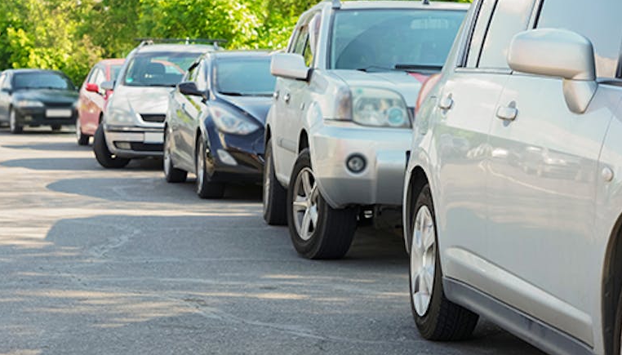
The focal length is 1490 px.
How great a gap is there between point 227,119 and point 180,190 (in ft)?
5.99

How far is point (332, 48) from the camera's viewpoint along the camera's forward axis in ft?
34.9

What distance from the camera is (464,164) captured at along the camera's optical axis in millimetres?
6151

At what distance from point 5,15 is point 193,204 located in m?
52.2

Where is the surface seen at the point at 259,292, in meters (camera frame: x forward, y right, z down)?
(8.45, -0.29, 0.65)

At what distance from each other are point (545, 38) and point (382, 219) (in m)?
4.85

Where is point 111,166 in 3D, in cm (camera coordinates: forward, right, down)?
(2045, -275, -15)

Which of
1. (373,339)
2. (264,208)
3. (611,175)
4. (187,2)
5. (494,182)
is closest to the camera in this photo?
(611,175)

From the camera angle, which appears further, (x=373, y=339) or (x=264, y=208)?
(x=264, y=208)

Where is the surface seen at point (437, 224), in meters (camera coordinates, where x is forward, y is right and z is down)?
(6.64, 0.56, 0.21)

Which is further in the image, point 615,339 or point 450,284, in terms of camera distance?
point 450,284

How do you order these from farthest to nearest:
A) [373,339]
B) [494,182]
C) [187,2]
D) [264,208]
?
1. [187,2]
2. [264,208]
3. [373,339]
4. [494,182]

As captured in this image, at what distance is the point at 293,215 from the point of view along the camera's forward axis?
10225mm

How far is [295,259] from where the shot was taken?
10.0 meters

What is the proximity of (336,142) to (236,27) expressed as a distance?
19.4 m

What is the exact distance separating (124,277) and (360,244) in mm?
2493

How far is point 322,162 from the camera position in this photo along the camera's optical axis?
946 centimetres

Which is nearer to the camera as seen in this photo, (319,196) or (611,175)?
(611,175)

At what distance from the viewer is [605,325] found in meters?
4.68

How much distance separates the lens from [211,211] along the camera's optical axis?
13.7 metres

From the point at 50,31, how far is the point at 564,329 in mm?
57587

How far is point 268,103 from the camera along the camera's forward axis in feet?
49.1

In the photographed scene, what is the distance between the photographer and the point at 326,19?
1084 centimetres
